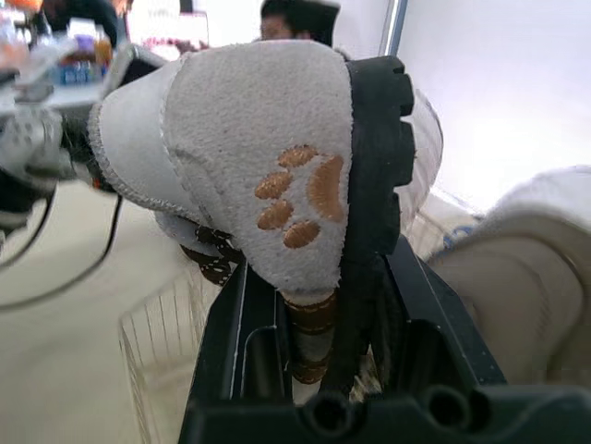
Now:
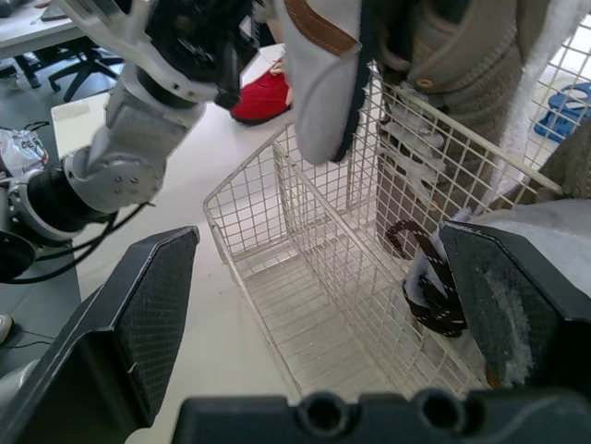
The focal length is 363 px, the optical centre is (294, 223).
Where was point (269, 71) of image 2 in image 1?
hidden
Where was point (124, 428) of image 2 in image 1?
on the gripper
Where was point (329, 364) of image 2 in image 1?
out of view
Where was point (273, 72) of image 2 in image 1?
hidden
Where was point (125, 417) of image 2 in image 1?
on the gripper
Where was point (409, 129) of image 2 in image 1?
hidden
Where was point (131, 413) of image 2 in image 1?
on the gripper
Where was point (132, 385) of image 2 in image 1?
on the gripper
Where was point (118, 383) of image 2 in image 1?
on the gripper
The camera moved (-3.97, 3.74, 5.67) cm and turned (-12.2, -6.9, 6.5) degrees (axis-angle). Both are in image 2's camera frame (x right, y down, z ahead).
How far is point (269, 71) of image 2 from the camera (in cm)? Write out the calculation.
Same point in image 1: hidden, so can't triangulate
Depth by eye ≈ 55.3 cm
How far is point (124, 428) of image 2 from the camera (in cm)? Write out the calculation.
Same point in image 1: it moves with the camera, so can't triangulate
Depth by eye ≈ 6.6 cm
